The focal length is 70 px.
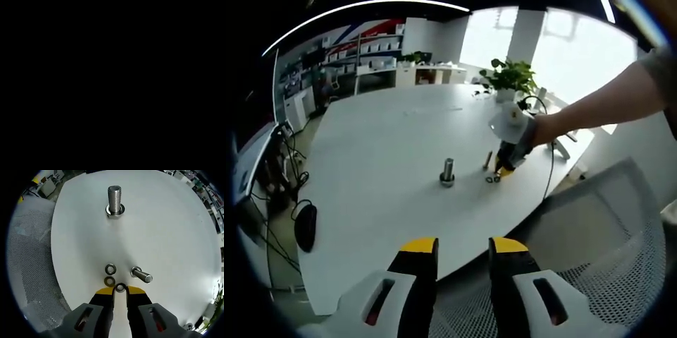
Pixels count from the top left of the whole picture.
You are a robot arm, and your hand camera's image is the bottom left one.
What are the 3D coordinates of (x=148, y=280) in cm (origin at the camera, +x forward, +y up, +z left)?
(6.6, -2.6, -3.1)

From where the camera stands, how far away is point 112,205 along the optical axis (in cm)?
10.4

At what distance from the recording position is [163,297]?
0.404 feet

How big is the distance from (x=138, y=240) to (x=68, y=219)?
0.566ft

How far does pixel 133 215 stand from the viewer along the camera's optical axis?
0.14 m

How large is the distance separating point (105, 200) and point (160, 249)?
6.71 inches

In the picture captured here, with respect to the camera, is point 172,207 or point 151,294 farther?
point 172,207

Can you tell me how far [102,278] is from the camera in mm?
128

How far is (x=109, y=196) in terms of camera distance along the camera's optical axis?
86 millimetres

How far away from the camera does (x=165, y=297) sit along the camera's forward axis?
12.3 cm

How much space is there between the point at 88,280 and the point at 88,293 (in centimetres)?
2.9

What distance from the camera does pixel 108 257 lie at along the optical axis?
13.2 centimetres

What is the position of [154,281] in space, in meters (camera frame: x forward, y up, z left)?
(0.127, -0.053, -0.075)

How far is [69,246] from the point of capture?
0.438ft

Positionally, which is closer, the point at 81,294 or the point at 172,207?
the point at 81,294

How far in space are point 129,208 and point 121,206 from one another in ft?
0.10
